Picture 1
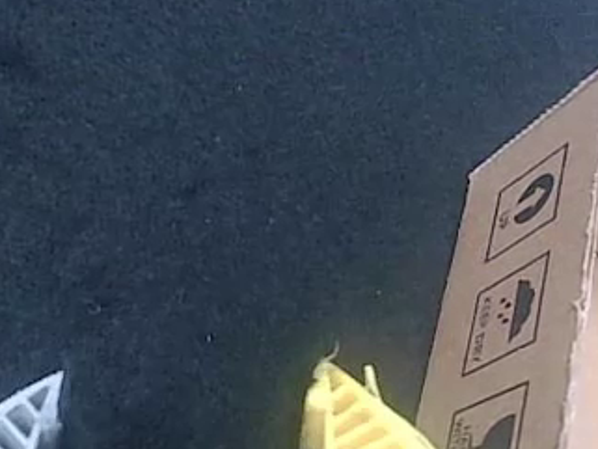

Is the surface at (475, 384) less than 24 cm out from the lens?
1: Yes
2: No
1
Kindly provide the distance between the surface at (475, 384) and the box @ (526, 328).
1.5 cm.
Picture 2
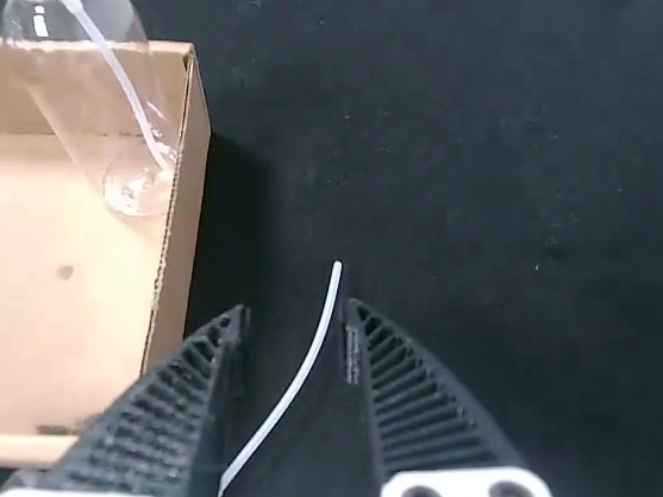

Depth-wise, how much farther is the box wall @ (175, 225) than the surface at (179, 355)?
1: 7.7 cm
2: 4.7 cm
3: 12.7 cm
1
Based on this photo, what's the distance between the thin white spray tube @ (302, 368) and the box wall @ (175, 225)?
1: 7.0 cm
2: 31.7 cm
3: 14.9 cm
1
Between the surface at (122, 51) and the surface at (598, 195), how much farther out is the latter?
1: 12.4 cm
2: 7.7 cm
2
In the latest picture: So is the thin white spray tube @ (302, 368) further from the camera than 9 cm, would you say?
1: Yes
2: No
1
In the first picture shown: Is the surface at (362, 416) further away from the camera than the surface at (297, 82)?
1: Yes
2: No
2
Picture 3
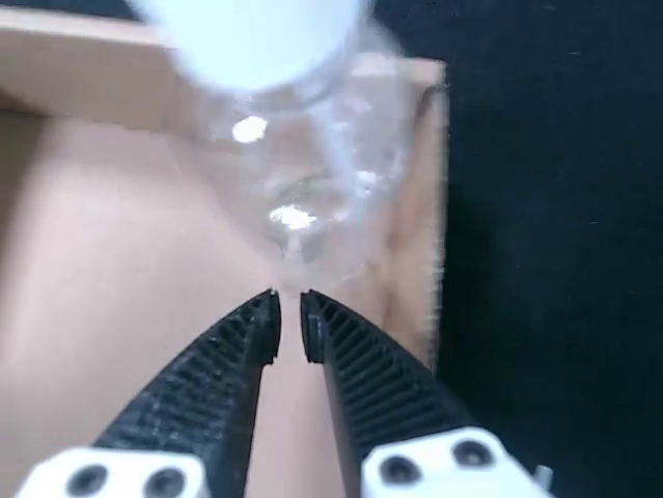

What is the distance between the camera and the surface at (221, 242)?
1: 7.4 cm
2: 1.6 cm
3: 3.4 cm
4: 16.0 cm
4
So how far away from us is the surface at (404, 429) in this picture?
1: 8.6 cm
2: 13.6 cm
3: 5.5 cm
1
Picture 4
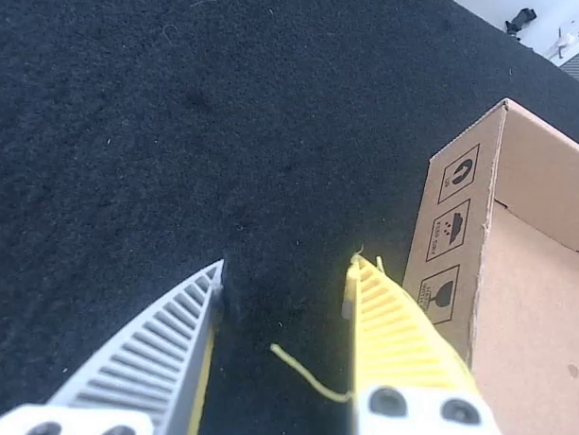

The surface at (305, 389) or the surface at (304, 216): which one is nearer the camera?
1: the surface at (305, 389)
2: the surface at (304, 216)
1
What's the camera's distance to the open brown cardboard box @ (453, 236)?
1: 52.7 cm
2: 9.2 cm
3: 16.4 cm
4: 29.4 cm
3
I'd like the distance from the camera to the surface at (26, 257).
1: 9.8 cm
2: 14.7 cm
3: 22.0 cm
2
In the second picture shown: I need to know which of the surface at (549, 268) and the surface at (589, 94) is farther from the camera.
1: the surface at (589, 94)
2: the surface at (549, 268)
1
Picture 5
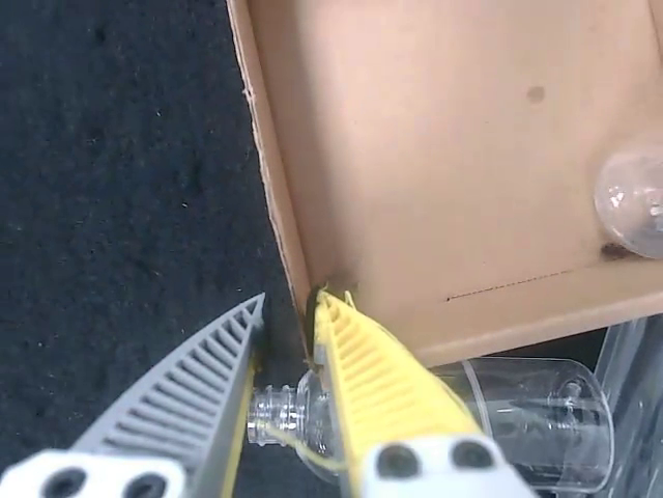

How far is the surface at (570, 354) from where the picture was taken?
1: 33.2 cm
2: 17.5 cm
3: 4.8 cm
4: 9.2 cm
2
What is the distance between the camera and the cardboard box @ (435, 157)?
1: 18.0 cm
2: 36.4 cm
1
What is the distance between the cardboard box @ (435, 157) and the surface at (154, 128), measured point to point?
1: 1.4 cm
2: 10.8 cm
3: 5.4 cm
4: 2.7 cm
2
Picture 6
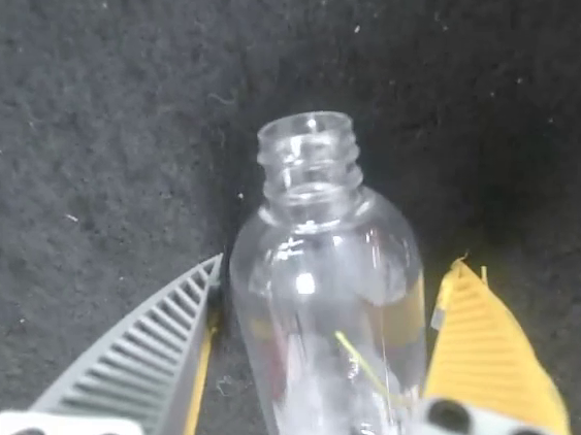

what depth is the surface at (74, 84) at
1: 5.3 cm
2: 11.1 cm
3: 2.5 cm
2
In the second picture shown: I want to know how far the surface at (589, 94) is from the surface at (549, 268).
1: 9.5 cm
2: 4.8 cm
1
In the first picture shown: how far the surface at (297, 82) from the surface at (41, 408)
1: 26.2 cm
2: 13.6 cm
2
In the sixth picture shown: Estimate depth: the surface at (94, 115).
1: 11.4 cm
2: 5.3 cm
1
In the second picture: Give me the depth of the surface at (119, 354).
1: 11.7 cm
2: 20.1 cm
2
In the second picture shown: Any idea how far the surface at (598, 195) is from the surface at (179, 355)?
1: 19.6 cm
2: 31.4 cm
1
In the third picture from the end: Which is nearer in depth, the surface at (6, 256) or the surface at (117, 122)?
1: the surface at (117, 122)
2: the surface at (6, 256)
2
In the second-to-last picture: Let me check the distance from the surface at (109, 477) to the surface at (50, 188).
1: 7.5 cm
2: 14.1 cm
2
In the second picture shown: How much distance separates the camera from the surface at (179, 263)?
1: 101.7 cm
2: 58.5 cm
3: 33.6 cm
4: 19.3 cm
4
